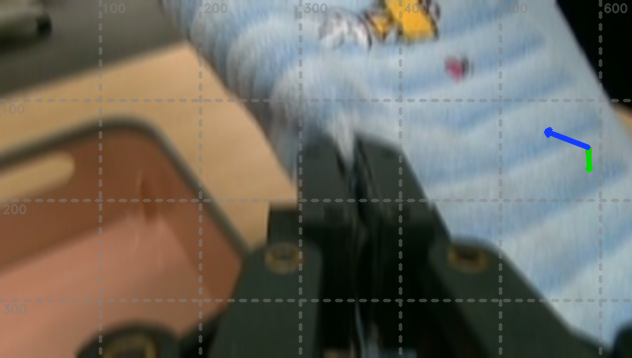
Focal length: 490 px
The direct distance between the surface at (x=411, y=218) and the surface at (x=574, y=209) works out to 12.1 cm.
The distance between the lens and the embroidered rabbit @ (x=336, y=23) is 17.8 cm.
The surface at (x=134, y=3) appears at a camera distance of 192.3 cm.
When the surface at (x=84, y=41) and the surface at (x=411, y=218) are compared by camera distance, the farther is the surface at (x=84, y=41).
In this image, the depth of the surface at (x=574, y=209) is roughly 17.4 cm.
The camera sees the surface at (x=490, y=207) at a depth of 16.1 cm.
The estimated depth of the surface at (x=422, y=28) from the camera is 18.4 cm.
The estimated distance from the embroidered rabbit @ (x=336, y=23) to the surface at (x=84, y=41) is 178.5 cm.
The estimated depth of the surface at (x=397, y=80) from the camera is 17.3 cm.
